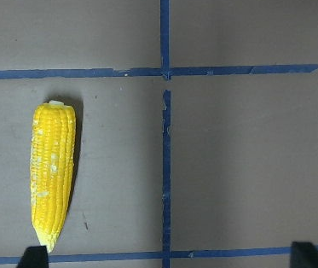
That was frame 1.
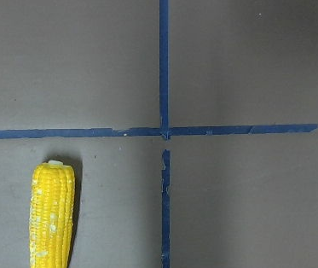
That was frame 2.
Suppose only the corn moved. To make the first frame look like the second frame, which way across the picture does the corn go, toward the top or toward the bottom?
Toward the bottom
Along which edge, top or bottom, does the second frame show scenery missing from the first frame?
Top
